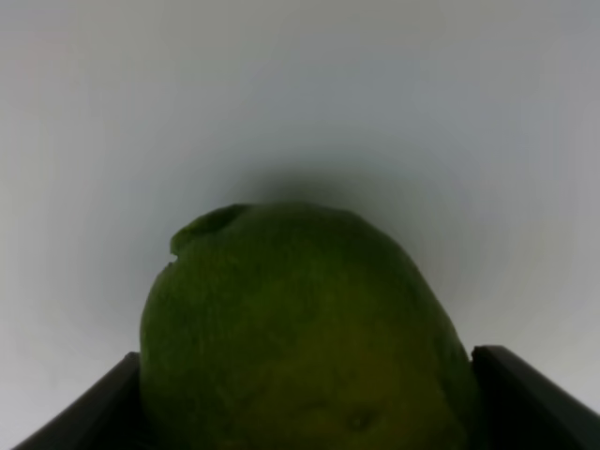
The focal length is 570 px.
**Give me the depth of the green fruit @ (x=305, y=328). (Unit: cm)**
8.7

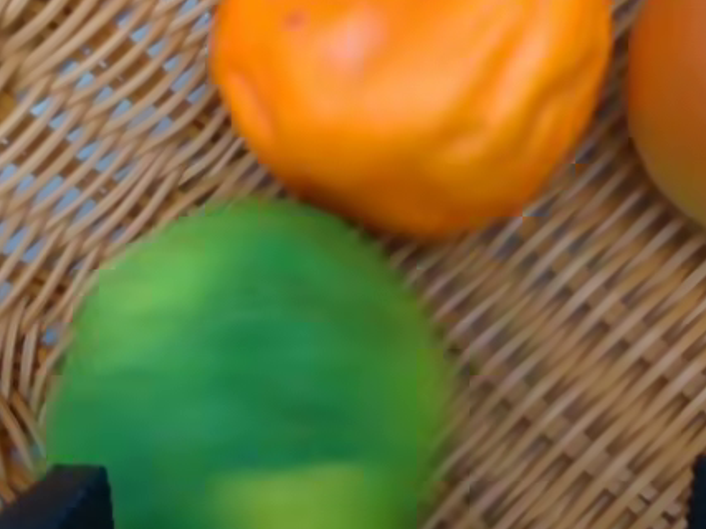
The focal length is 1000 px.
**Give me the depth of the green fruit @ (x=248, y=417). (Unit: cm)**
13.5

